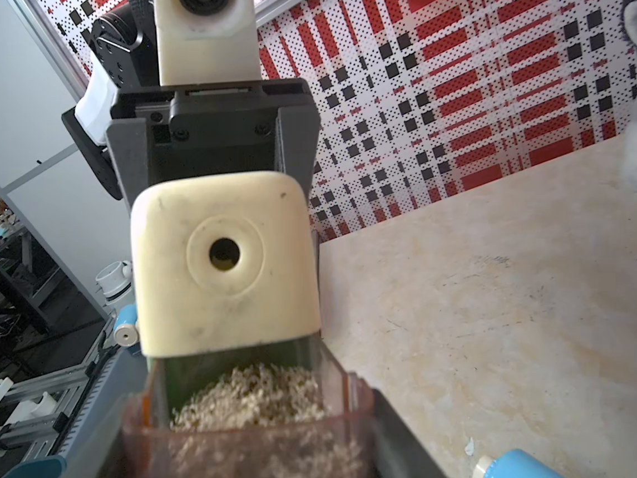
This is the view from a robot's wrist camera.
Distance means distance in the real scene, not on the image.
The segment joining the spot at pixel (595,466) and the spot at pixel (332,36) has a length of 60.0 cm.
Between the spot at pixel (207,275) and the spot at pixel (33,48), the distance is 83.6 cm.
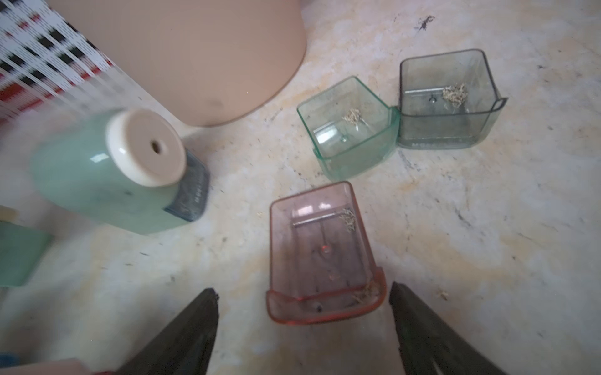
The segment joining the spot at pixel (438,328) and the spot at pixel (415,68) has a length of 16.1 cm.
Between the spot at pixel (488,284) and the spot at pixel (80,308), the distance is 29.1 cm.
